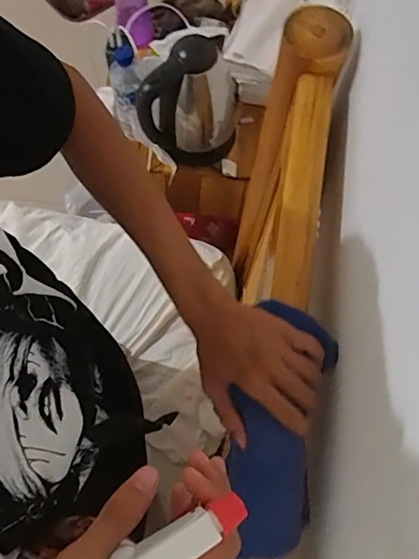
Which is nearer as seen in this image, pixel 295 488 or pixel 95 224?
pixel 295 488

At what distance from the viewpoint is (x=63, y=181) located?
1.526 metres

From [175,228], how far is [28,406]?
0.631 feet

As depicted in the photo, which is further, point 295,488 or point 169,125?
point 169,125

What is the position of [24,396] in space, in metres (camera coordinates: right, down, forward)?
(-0.141, 0.089, 0.378)

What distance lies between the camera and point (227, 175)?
3.430ft

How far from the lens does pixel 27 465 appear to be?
361 mm

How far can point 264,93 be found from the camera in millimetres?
1056

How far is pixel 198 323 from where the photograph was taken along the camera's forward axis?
452 mm

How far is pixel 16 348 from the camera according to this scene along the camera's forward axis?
0.374 m

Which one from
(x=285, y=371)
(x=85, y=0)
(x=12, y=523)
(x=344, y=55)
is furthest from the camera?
(x=85, y=0)

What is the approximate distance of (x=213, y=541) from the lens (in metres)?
0.227

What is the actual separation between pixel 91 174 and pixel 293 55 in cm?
26.6

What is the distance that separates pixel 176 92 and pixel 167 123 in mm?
82

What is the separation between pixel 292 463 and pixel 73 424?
189mm

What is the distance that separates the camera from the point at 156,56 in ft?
3.710

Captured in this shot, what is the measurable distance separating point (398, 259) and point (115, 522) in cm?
36.3

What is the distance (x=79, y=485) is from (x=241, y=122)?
0.857 meters

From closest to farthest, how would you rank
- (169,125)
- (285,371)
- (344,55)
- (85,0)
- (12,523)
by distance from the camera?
(12,523), (285,371), (344,55), (169,125), (85,0)

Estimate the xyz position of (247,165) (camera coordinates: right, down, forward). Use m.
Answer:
(0.084, -0.253, 1.122)

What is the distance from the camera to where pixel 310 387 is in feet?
1.390

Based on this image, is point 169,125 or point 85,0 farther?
point 85,0

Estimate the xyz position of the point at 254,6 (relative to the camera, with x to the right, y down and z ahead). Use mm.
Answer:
(95, -586, 1089)
